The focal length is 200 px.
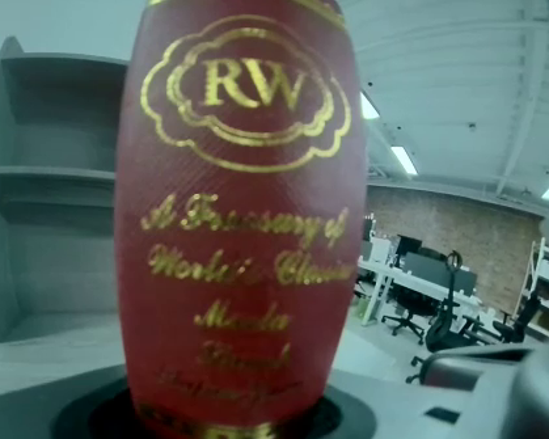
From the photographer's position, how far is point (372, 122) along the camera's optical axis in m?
3.17

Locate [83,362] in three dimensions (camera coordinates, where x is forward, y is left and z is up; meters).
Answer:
(0.175, 0.316, -0.236)

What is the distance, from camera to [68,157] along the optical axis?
275 mm

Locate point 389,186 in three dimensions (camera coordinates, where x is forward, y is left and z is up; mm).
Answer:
(4767, -2761, 840)

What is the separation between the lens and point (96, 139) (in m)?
0.31

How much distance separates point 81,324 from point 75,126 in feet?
1.48

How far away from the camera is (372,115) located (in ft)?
7.70

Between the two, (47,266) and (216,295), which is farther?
(47,266)

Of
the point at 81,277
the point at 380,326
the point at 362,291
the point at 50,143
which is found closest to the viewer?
the point at 50,143

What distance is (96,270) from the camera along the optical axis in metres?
0.33

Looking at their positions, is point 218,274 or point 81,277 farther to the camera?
point 81,277

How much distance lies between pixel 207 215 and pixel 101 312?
55.2 centimetres

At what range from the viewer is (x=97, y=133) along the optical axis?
0.31 m

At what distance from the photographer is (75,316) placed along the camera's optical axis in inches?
10.78

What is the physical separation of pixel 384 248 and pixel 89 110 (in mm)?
2914

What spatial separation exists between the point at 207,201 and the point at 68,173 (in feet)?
1.14

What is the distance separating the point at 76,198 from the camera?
11.31 inches

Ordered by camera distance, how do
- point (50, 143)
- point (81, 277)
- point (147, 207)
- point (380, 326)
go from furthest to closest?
1. point (380, 326)
2. point (81, 277)
3. point (50, 143)
4. point (147, 207)

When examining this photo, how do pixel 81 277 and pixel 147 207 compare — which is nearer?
pixel 147 207

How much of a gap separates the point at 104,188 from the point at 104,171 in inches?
1.64

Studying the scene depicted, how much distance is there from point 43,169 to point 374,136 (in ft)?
13.54

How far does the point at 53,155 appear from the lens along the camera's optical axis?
0.823 feet

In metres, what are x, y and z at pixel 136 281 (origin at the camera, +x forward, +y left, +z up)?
(0.039, 0.033, -0.014)
